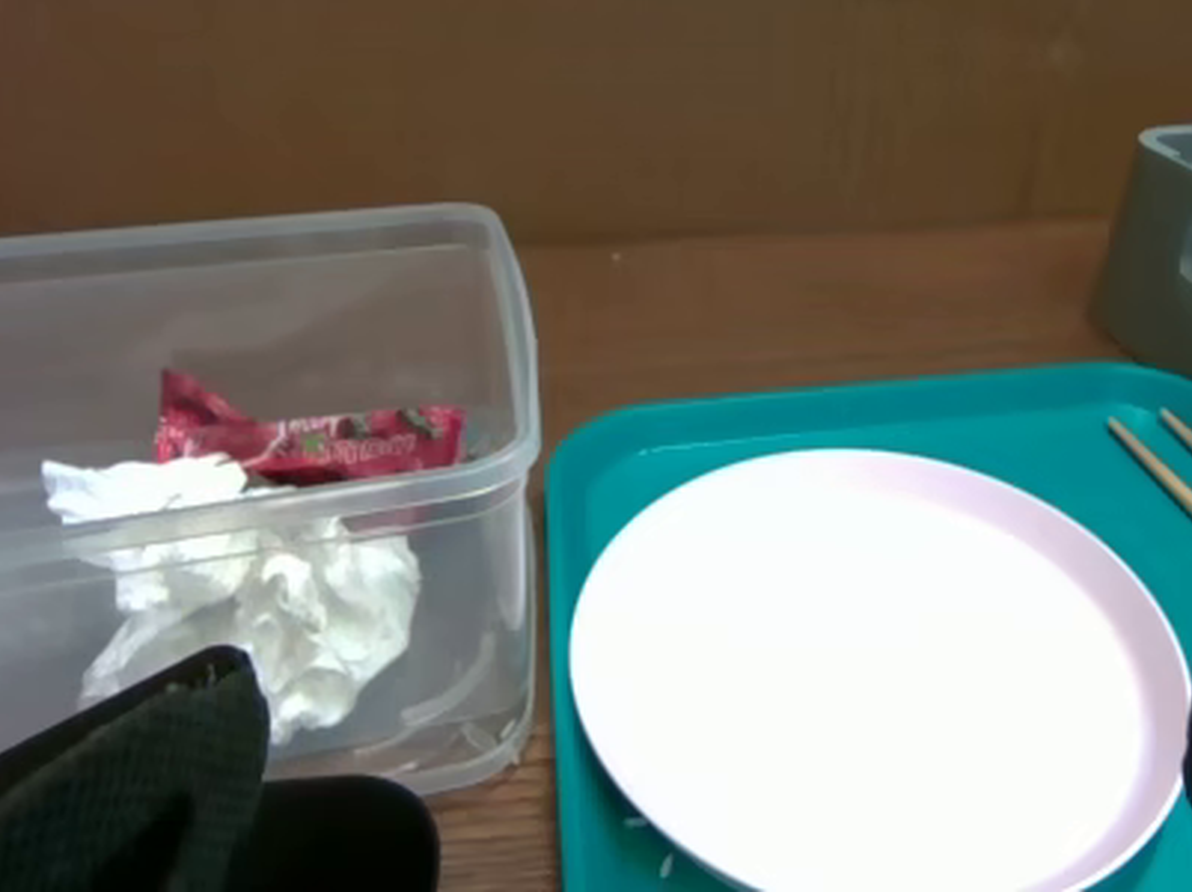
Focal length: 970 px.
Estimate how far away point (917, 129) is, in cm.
61.3
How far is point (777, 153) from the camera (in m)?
0.61
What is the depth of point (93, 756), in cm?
7.0
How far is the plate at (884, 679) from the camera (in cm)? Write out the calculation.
True span ≈ 18.3 cm
Edges: (569, 670), (1187, 670)
Span in pixels = 1187 − 569 = 618 px
Depth = focal length × true span / span in pixels = 970 × 18.3 / 618 = 28.7 cm
